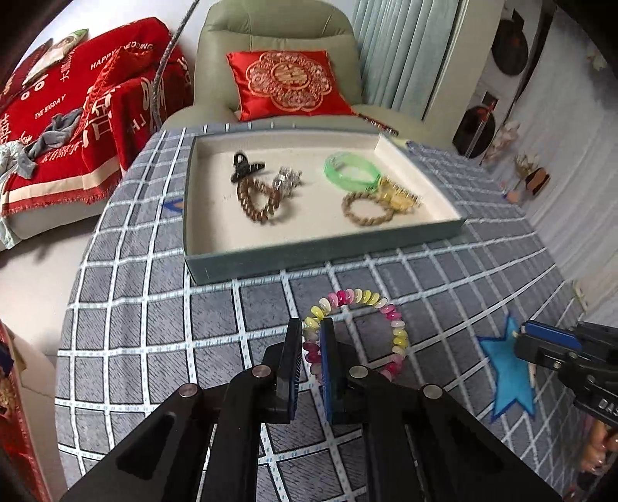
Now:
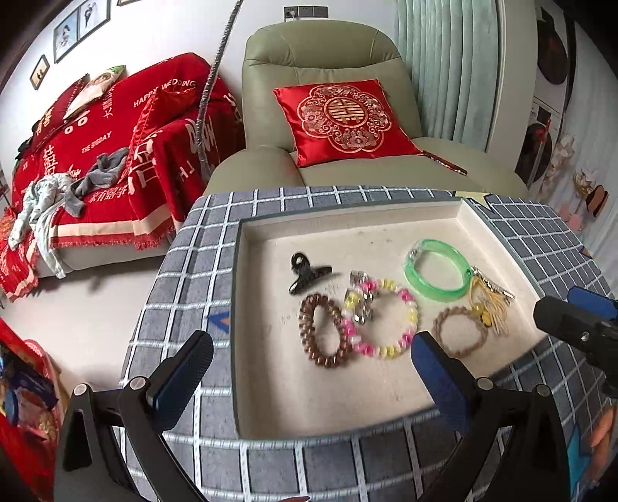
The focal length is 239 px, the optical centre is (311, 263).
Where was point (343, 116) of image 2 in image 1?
[287, 79]
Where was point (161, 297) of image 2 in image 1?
[122, 196]
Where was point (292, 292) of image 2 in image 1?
[232, 181]
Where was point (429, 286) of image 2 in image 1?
[344, 179]
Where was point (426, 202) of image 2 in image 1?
[349, 132]
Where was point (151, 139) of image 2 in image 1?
[109, 94]
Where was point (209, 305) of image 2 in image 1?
[164, 197]
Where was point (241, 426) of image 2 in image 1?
[188, 250]
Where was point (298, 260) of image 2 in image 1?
[239, 158]
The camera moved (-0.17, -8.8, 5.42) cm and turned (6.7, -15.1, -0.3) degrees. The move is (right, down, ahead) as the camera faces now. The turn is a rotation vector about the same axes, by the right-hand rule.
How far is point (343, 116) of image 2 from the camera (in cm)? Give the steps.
Match in image 1: (287, 79)
Lens distortion: too large to triangulate
Estimated depth: about 65.4 cm
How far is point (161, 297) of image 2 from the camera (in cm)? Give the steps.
Match in image 1: (122, 196)
Lens distortion: too large to triangulate
Estimated depth: about 21.6 cm
